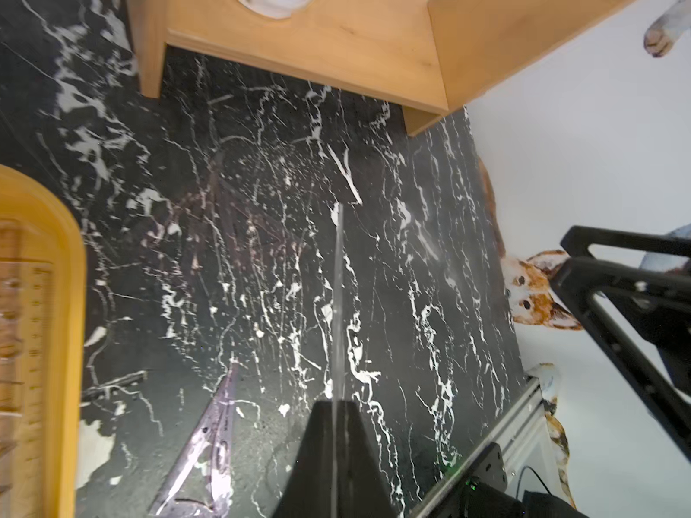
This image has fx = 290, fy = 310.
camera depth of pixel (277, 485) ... 0.27 meters
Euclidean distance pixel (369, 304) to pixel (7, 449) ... 0.31 meters
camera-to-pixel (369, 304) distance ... 0.36 meters
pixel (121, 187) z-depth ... 0.22 meters
